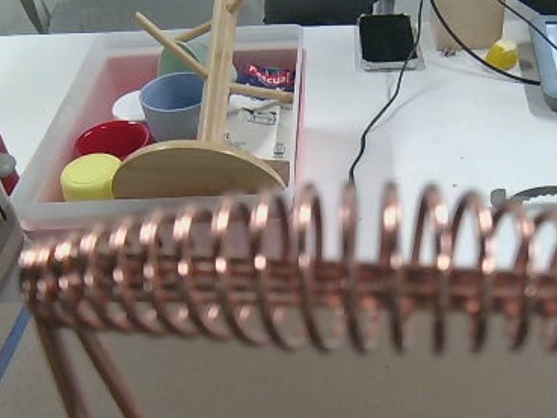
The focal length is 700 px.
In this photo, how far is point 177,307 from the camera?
0.298 ft

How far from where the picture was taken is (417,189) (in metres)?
0.78

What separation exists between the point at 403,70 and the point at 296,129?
1.015 feet

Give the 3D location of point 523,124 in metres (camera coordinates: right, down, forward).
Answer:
(0.303, -0.106, 0.860)

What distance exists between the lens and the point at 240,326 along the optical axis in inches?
3.38

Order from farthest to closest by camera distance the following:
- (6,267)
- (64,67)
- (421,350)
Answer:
(64,67) > (6,267) > (421,350)

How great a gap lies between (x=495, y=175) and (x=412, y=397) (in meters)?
0.41

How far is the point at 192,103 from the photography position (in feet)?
2.45

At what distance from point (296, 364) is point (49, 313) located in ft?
1.30

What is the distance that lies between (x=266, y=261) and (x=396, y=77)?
92.4 cm

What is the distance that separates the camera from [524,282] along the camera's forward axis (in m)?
0.08

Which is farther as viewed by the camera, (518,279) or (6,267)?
(6,267)

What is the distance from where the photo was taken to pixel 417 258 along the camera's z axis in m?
0.10

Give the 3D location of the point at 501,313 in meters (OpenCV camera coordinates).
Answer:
(0.027, 0.012, 0.081)

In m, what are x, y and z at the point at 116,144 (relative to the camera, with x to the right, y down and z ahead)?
(-0.166, -0.066, 0.756)

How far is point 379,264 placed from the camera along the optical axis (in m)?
0.08

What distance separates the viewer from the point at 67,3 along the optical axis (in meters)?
2.11

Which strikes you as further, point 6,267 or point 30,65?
point 30,65

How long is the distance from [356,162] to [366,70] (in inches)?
8.61

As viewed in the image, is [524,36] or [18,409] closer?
[18,409]

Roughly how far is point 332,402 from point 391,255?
0.38 m

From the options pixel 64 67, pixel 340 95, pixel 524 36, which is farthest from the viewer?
pixel 64 67

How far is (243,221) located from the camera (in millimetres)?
92
